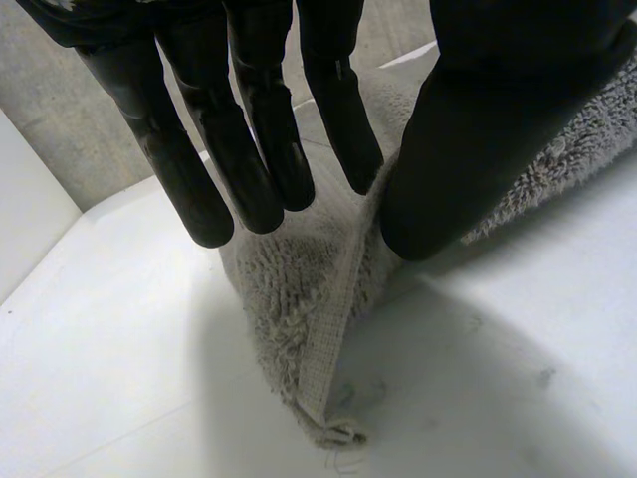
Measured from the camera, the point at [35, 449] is 17.0 cm away.
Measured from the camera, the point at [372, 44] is 61.8 cm away.
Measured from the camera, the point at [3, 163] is 47.0 cm away.
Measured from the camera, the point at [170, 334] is 20.6 cm away.
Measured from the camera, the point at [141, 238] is 35.9 cm away.
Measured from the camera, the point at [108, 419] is 17.1 cm away.
